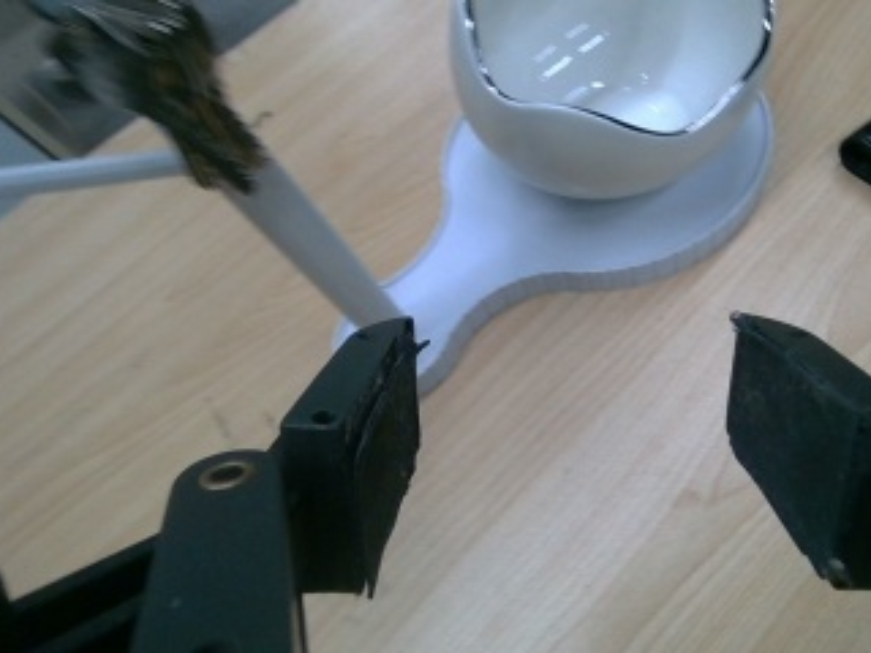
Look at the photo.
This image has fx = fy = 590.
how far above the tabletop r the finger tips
approx. 133 mm
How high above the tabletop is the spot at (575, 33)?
approx. 48 mm
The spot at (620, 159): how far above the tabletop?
approx. 65 mm
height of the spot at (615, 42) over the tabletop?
approx. 34 mm
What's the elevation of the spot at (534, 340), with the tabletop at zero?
approx. 0 mm
